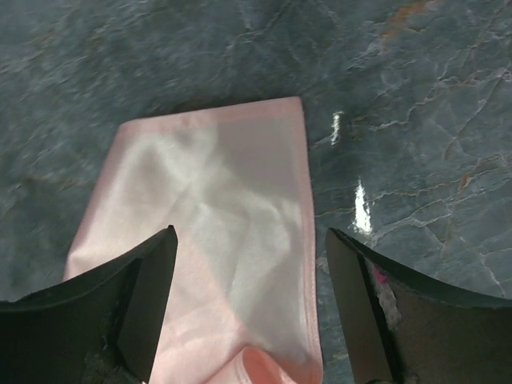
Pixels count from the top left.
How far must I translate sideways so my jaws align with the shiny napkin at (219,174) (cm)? 1.8 centimeters to the left
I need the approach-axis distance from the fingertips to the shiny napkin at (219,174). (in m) 0.044 meters
